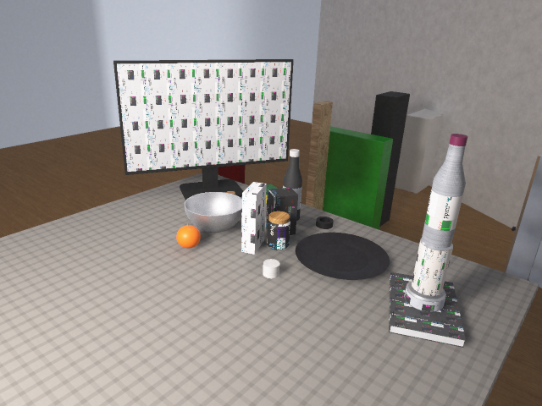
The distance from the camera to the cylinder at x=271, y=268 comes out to 1.08 meters.
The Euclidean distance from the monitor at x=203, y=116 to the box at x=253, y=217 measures 0.51 meters.
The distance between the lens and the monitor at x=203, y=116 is 1.49 meters.
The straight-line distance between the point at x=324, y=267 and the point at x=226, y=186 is 0.63 meters.
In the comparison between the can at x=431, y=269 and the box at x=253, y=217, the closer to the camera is the can.
